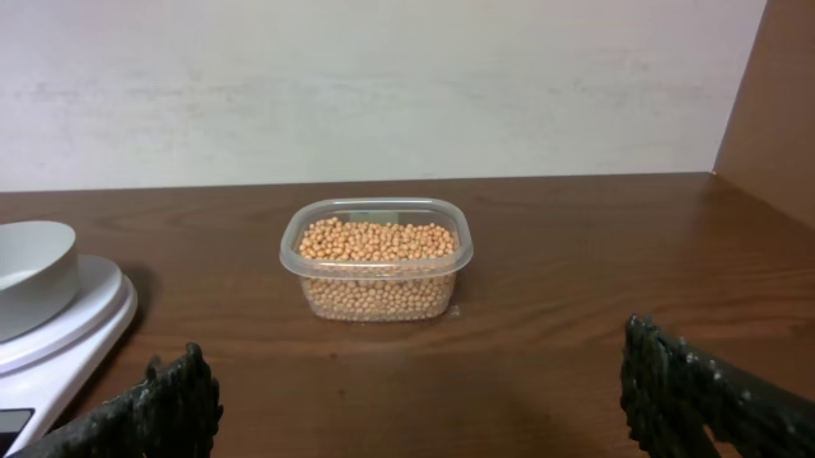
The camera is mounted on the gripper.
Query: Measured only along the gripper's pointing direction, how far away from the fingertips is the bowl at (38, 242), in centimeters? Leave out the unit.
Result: 24.5
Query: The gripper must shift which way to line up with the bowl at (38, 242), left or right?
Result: left
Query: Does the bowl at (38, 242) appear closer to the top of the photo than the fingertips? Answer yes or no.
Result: yes
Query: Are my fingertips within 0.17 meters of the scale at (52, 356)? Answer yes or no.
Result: no
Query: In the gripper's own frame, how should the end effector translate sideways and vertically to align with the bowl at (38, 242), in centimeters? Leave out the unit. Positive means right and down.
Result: (-32.1, 9.0)
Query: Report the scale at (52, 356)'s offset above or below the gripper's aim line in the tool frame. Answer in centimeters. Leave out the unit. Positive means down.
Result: 13.9
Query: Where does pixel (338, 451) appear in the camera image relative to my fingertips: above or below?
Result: below
